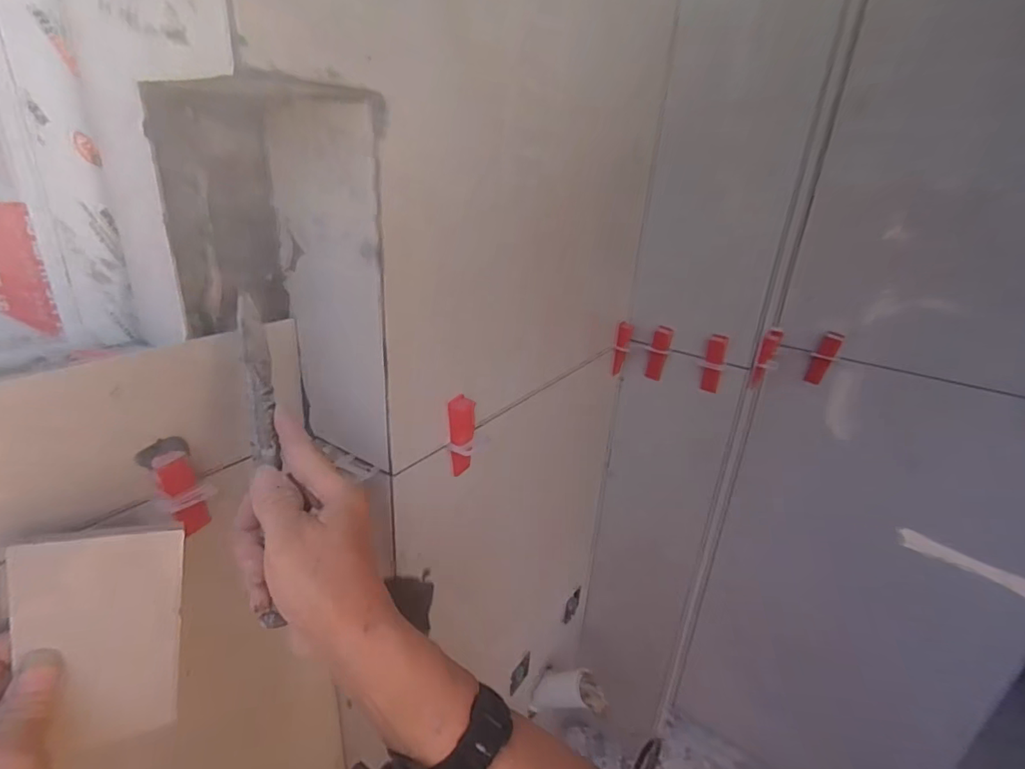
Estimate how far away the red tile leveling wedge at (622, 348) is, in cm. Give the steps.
Endpoints: (626, 321), (617, 375)
True span ≈ 7.5 cm
Apparent span = √((626 - 617)² + (375 - 321)²) = 55 px
Focal length ≈ 510 px
Depth = focal length × true span / apparent span = 510 × 7.5 / 55 = 69.5 cm
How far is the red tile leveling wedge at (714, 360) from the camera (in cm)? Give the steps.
Endpoints: (719, 334), (708, 392)
True span ≈ 7.5 cm
Apparent span = √((719 - 708)² + (392 - 334)²) = 59 px
Depth = focal length × true span / apparent span = 510 × 7.5 / 59 = 64.8 cm
